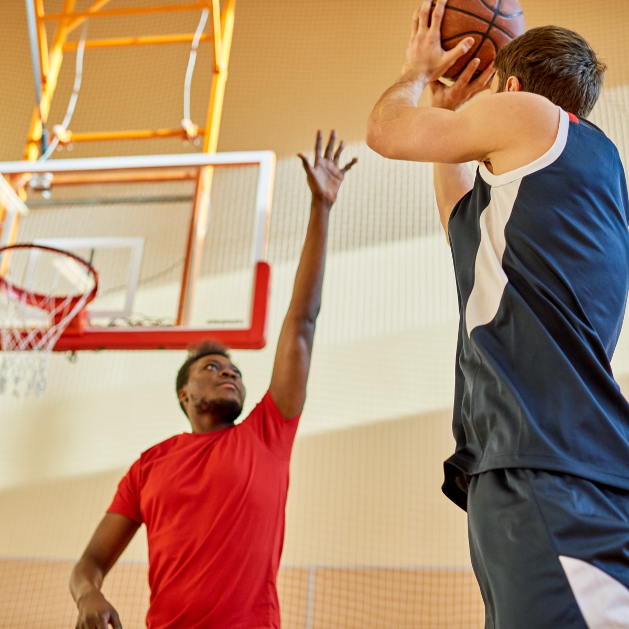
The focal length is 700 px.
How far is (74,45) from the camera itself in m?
5.13

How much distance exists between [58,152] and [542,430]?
6.44m

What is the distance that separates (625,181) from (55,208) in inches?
149

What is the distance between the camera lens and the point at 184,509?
7.45 feet

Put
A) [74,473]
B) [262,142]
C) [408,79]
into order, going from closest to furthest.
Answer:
[408,79], [74,473], [262,142]

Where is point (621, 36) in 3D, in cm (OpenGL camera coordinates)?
(275, 248, -621)

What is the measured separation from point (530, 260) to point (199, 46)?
658cm

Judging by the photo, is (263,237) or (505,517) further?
(263,237)

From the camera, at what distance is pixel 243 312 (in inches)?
214

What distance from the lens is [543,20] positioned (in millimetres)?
6398

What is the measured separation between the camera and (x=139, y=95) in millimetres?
6785

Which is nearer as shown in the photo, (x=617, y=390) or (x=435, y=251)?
(x=617, y=390)

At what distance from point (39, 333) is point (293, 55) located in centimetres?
437

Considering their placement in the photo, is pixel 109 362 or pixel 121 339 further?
pixel 109 362

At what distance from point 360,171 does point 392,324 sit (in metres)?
1.44

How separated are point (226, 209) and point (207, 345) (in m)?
2.85

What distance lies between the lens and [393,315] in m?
5.55

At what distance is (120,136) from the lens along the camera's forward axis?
465cm

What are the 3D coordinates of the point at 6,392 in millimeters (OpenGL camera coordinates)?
(-2576, -654, -5812)

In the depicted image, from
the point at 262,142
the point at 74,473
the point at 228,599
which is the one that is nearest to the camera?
the point at 228,599

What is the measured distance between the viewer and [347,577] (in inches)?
186

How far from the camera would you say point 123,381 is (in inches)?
225

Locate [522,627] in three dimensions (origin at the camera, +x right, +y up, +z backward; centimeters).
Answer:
(28, -42, -95)
